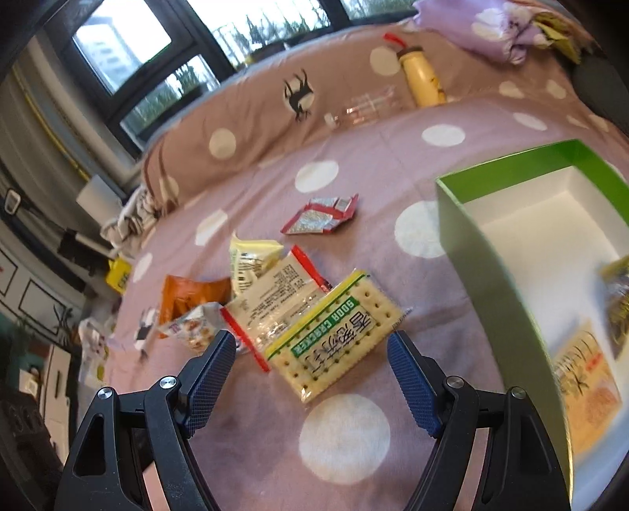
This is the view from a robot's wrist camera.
Does the photo show a soda cracker pack? True or false?
True.

Locate the green box and estimate the distance from the camera (cm).
(x=491, y=251), 10.0cm

